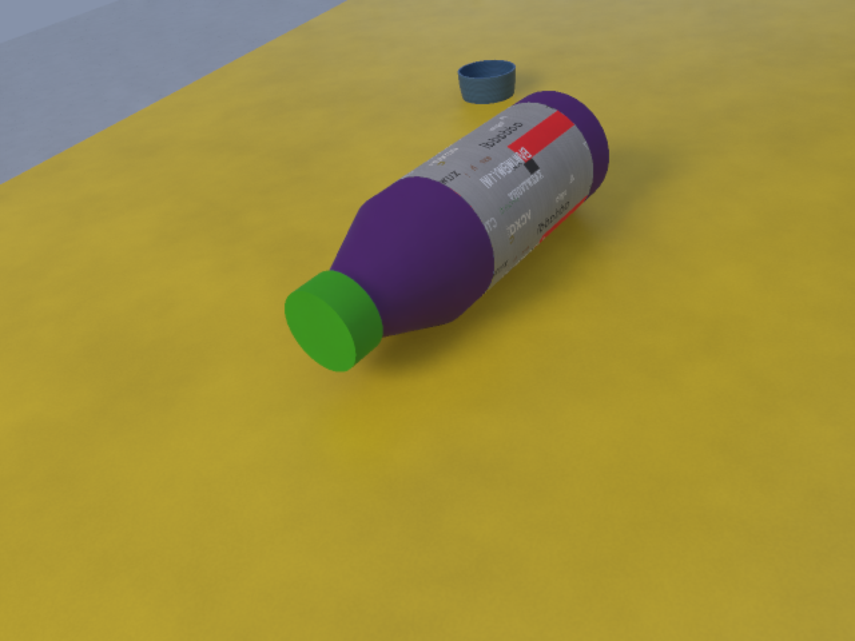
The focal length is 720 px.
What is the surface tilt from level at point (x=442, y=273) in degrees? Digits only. 75
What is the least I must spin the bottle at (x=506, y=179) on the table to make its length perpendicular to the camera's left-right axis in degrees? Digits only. 41
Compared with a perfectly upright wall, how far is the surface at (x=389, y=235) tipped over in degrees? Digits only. 62
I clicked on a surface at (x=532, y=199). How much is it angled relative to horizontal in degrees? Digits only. 70
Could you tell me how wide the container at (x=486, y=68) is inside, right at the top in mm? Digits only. 34
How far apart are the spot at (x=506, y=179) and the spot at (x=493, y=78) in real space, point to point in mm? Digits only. 204
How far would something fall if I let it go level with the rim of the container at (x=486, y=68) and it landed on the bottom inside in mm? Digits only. 13
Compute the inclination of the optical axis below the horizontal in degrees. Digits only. 36
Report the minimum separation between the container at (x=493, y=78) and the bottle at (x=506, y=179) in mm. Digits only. 121
